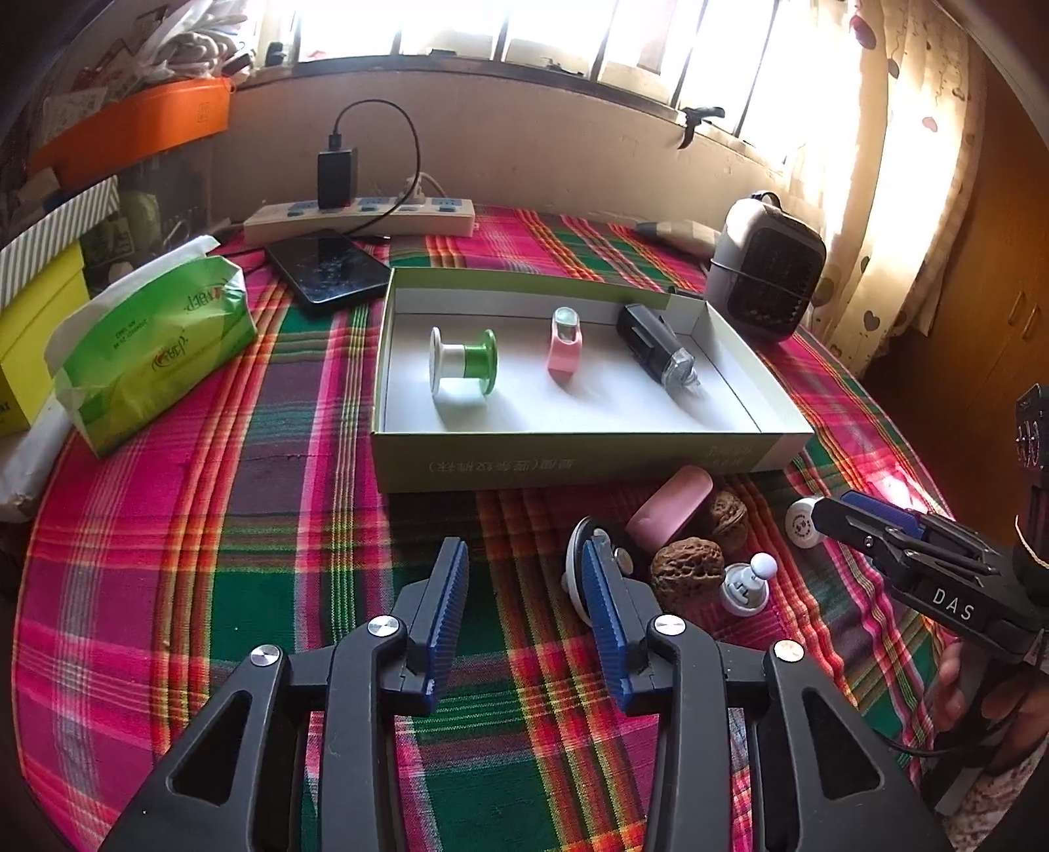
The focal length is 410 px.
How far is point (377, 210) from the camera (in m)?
0.343
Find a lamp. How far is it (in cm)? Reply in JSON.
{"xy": [659, 350], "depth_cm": 24.3}
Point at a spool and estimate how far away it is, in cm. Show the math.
Position in the image: (459, 360)
Edges: (429, 362), (497, 362)
Size in the image = 497 − 429 = 68 px
True size ≈ 3.3 cm
Distance from the camera = focal length × true size ÷ size in the image = 410 × 3.3 ÷ 68 = 19.9 cm
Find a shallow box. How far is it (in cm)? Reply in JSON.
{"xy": [577, 452], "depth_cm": 16.3}
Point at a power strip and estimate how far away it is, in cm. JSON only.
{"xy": [361, 216], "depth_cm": 33.5}
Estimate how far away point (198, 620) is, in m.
0.105
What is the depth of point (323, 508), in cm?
15.1
